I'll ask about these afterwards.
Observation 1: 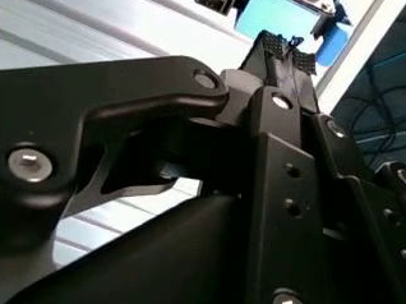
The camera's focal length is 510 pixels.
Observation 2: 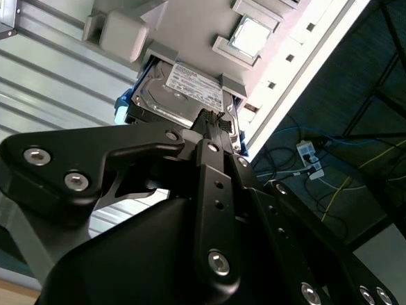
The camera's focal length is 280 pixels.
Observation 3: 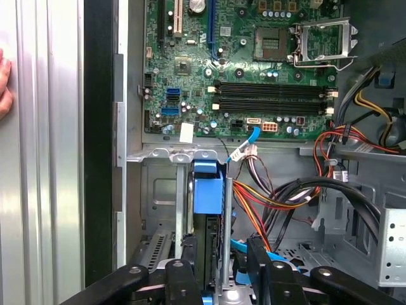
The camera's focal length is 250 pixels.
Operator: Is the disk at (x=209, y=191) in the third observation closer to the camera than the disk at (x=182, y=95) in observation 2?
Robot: yes
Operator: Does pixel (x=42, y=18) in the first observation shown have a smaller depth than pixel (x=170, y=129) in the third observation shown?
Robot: no
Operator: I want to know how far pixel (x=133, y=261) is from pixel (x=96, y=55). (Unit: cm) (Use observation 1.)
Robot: 33.0cm
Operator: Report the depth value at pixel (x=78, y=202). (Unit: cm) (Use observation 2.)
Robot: 6.6cm
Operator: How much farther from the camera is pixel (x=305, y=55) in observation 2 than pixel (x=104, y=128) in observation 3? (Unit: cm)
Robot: 16.9cm
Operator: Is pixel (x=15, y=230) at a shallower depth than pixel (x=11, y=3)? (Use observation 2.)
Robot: yes
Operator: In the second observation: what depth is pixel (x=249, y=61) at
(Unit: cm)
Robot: 32.6cm
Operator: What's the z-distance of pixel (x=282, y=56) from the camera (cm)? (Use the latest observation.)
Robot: 32.0cm
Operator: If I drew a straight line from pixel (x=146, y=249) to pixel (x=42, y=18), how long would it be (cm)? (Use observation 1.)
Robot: 33.2cm
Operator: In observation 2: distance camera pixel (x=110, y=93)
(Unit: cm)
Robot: 37.1cm
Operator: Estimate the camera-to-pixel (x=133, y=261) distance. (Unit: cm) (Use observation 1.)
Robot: 7.2cm
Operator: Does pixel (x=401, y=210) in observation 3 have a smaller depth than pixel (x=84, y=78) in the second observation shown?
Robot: yes
